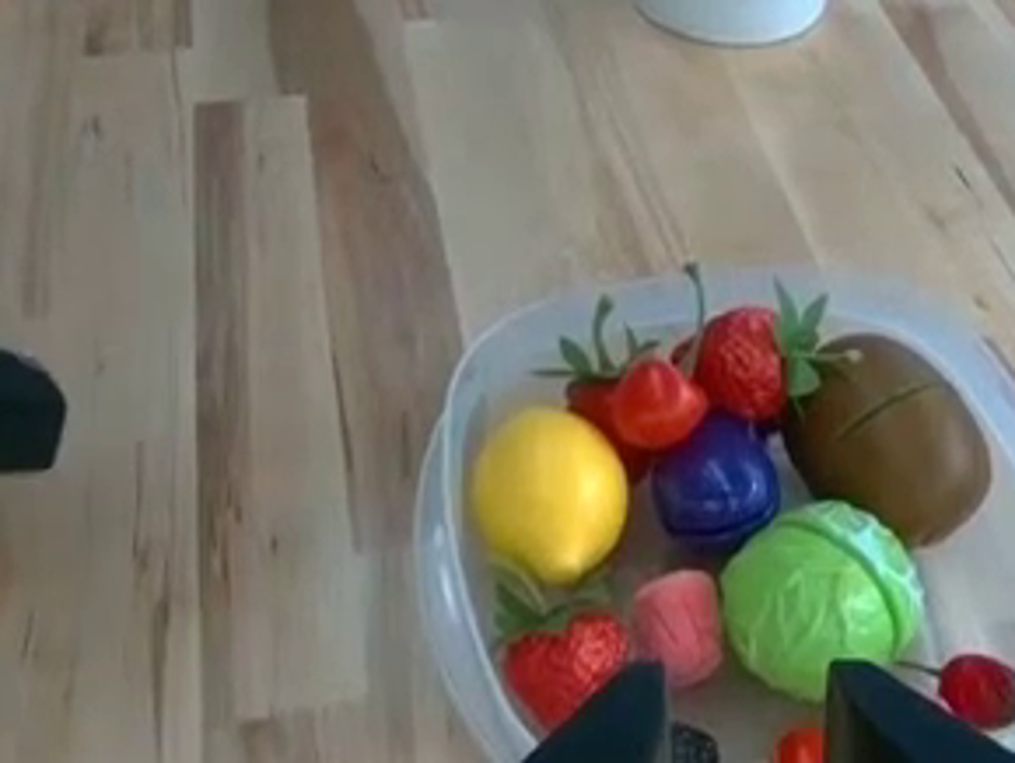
**Question:** how far between the red strawberry located at (568, 652) and the yellow lemon located at (551, 474)
A. 3.1 cm B. 1.9 cm C. 1.2 cm D. 4.9 cm
**Answer:** D

**Question:** Before I do anything, I need to know how wide the yellow lemon is.
A. 4.4 cm B. 7.2 cm
**Answer:** A

**Question:** Depth of the yellow lemon from the viewer?
A. 30.1 cm B. 16.1 cm
**Answer:** A

**Question:** If I'm looking through this camera, how far away is the red strawberry located at (568, 652)?
A. 28.1 cm B. 39.6 cm
**Answer:** A

**Question:** Depth of the green fruit from the viewer?
A. 28.8 cm B. 40.3 cm
**Answer:** A

